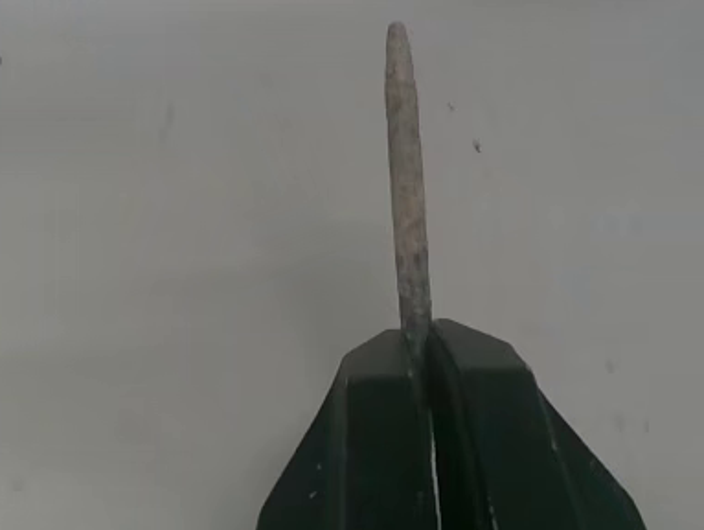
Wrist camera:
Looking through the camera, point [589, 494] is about 65 millimetres away.
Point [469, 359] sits 78 millimetres from the camera.
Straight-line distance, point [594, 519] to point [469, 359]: 22 millimetres.
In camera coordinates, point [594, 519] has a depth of 62 millimetres.
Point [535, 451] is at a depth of 67 millimetres.
